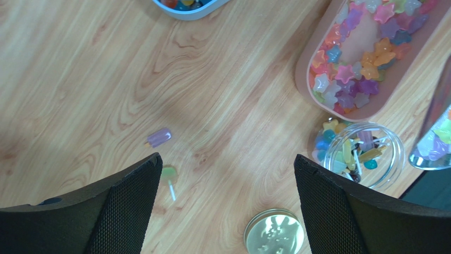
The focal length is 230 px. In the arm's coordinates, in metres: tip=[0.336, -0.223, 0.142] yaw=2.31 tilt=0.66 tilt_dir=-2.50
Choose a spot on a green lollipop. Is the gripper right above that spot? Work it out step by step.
Green lollipop: at (169, 175)
Spot straight below the gripper: (220, 120)
Error right in the image ≈ -0.063 m
Error up in the image ≈ -0.067 m
Image right, in the arm's axes = (cos(yaw), sin(yaw)) = (cos(2.31), sin(2.31)) = (-0.674, 0.739)
Image up, in the arm's axes = (-sin(yaw), cos(yaw)) = (-0.739, -0.674)
Move = error right × image right + error up × image up = -0.063 × (-0.674, 0.739) + (-0.067) × (-0.739, -0.674) = (0.092, -0.001) m
Target = tip + move = (0.336, -0.223) + (0.092, -0.001) = (0.428, -0.224) m
Distance to move = √(0.092² + (-0.001)²) = 0.092 m
Lined up (within 0.02 m)? 0.092 ≥ 0.02, so no
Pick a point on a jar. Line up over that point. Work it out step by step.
Jar: at (365, 155)
Spot straight below the gripper: (220, 120)
Error right in the image ≈ 0.169 m
Error up in the image ≈ -0.036 m
Image right, in the arm's axes = (cos(yaw), sin(yaw)) = (cos(2.31), sin(2.31)) = (-0.674, 0.739)
Image up, in the arm's axes = (-sin(yaw), cos(yaw)) = (-0.739, -0.674)
Move = error right × image right + error up × image up = 0.169 × (-0.674, 0.739) + (-0.036) × (-0.739, -0.674) = (-0.087, 0.149) m
Target = tip + move = (0.336, -0.223) + (-0.087, 0.149) = (0.249, -0.074) m
Distance to move = √((-0.087)² + 0.149²) = 0.173 m
Lined up already (within 0.02 m)? 0.173 ≥ 0.02, so no
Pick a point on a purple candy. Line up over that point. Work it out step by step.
Purple candy: at (158, 137)
Spot straight below the gripper: (220, 120)
Error right in the image ≈ -0.073 m
Error up in the image ≈ -0.018 m
Image right, in the arm's axes = (cos(yaw), sin(yaw)) = (cos(2.31), sin(2.31)) = (-0.674, 0.739)
Image up, in the arm's axes = (-sin(yaw), cos(yaw)) = (-0.739, -0.674)
Move = error right × image right + error up × image up = -0.073 × (-0.674, 0.739) + (-0.018) × (-0.739, -0.674) = (0.063, -0.042) m
Target = tip + move = (0.336, -0.223) + (0.063, -0.042) = (0.399, -0.265) m
Distance to move = √(0.063² + (-0.042)²) = 0.076 m
Lined up already (within 0.02 m)? 0.076 ≥ 0.02, so no
